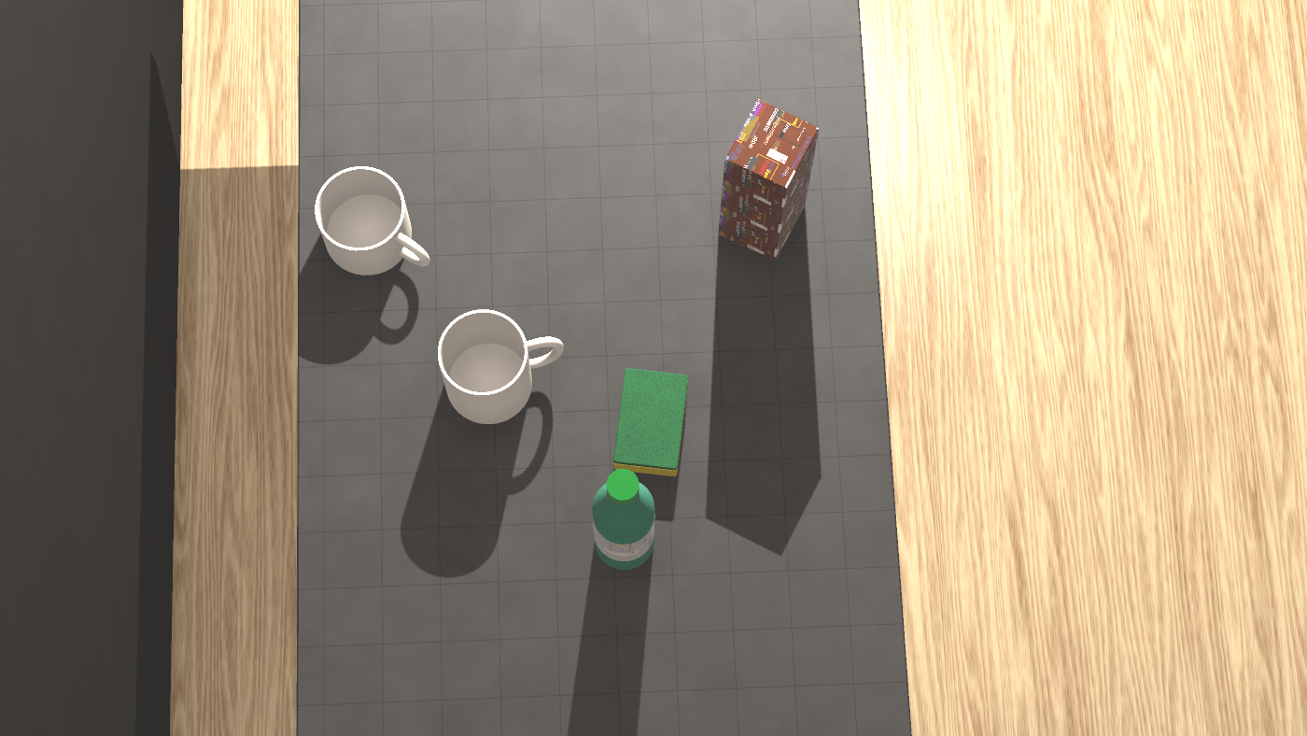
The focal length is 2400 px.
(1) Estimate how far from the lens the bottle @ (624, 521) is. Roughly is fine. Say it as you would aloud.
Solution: Two hundred twenty-six centimetres
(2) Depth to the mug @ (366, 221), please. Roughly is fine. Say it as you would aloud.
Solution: Two hundred fifty-two centimetres
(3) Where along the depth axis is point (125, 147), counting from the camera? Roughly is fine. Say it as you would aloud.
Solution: Two hundred eighty-eight centimetres
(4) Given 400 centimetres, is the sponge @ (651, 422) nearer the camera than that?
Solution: Yes
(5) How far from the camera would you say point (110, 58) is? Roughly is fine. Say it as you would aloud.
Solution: Two hundred eighty-one centimetres
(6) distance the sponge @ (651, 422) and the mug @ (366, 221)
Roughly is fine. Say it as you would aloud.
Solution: Thirty-eight centimetres
